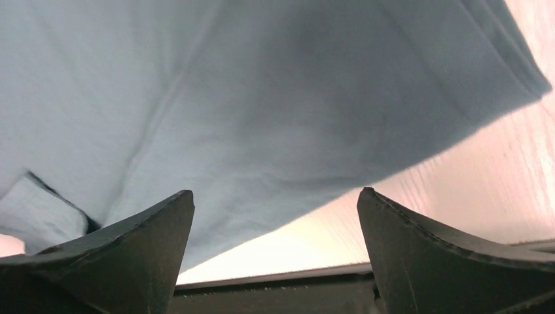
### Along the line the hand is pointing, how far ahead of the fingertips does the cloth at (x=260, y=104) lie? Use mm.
Roughly 57 mm

